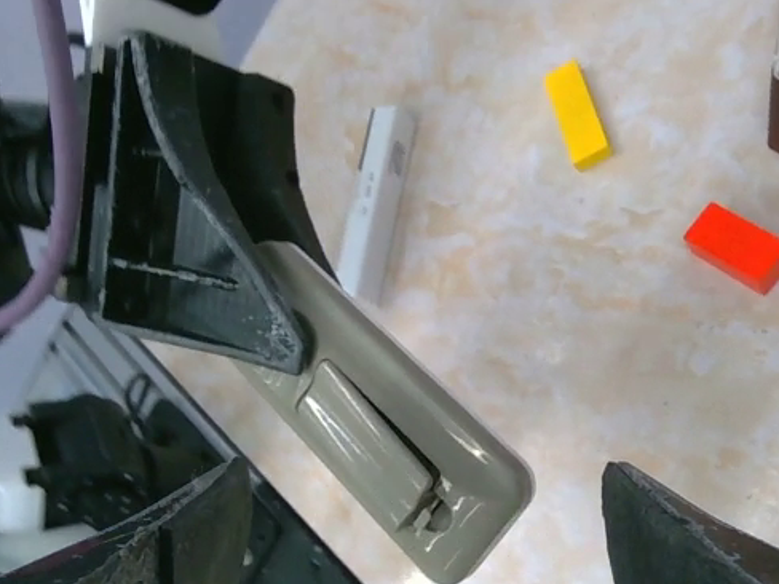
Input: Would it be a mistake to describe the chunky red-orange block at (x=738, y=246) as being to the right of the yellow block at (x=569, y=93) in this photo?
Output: No.
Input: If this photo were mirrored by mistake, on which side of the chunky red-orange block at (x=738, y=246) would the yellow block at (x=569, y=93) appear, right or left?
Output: Right.
